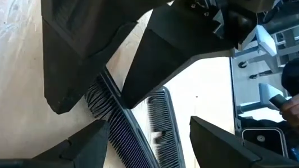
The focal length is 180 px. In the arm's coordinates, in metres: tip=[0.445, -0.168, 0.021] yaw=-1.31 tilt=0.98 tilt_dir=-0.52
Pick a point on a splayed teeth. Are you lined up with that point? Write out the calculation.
Splayed teeth: at (93, 98)
Going straight down, the gripper lands at: (139, 124)
Gap right in the image ≈ -0.030 m
Gap up in the image ≈ 0.012 m
Image right, in the arm's axes = (cos(yaw), sin(yaw)) = (cos(-1.31), sin(-1.31)) = (0.258, -0.966)
Image up, in the arm's axes = (-sin(yaw), cos(yaw)) = (0.966, 0.258)
Move = gap right × image right + gap up × image up = -0.030 × (0.258, -0.966) + 0.012 × (0.966, 0.258) = (0.004, 0.032) m
Target = tip + move = (0.445, -0.168) + (0.004, 0.032) = (0.449, -0.136) m
Length of the move = √(0.004² + 0.032²) = 0.032 m
Lined up (within 0.02 m)? 0.032 ≥ 0.02, so no
